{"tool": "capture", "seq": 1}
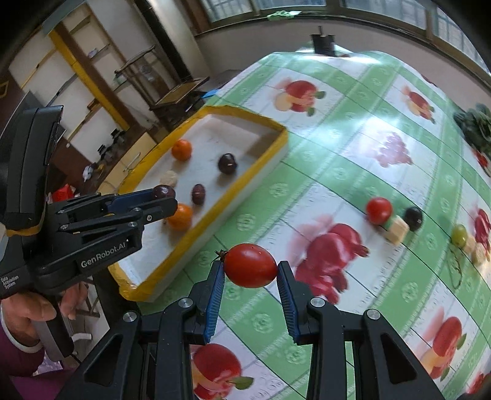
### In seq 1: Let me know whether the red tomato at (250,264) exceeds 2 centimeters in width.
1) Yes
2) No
1

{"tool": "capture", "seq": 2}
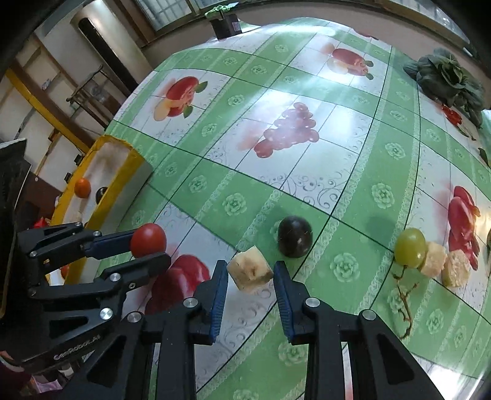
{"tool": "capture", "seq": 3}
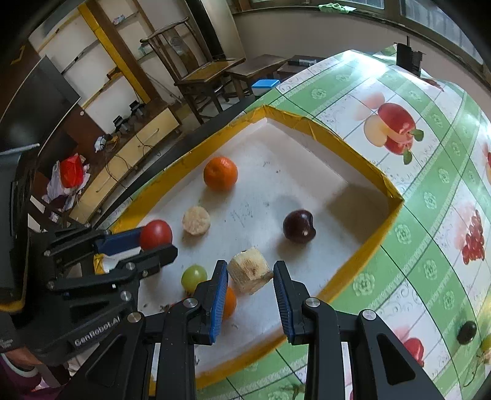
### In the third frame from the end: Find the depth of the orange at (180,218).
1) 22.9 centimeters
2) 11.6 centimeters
1

